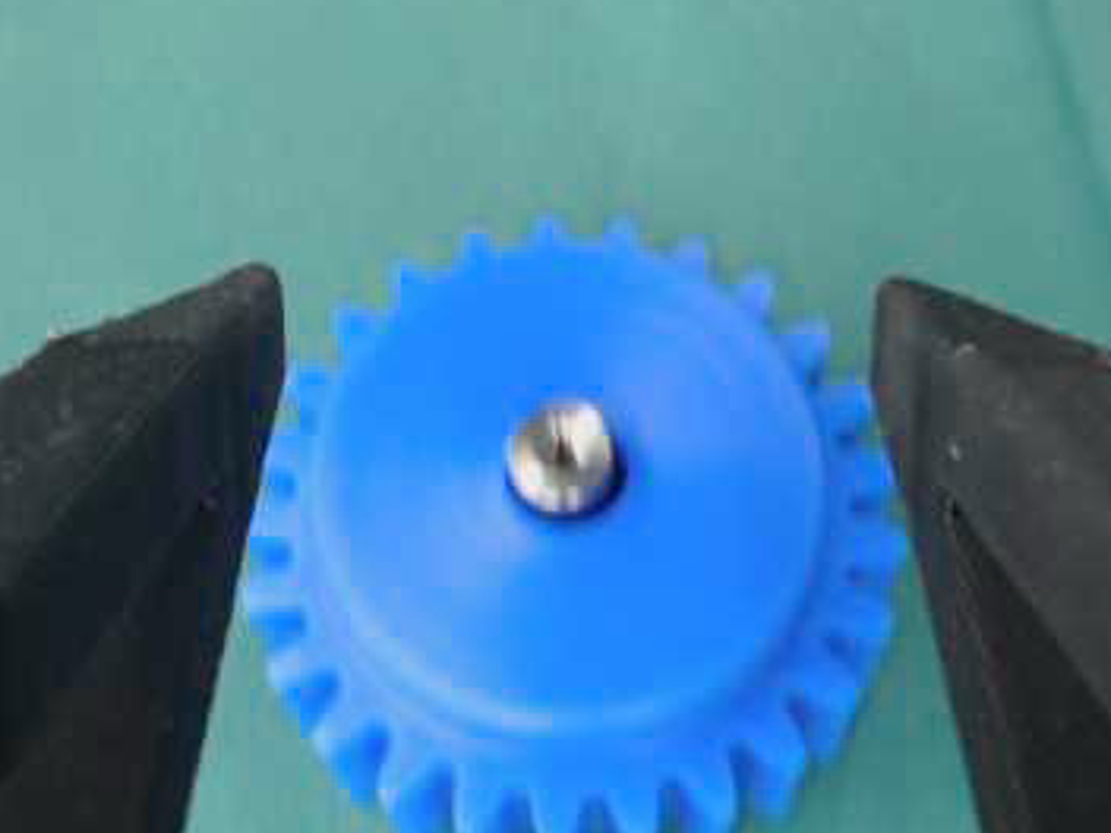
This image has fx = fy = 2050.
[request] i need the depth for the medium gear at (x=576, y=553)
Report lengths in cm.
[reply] Approximately 23 centimetres.
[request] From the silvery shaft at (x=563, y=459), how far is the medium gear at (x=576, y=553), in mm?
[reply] It's about 11 millimetres.
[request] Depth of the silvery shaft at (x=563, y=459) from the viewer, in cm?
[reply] Close to 23 centimetres.
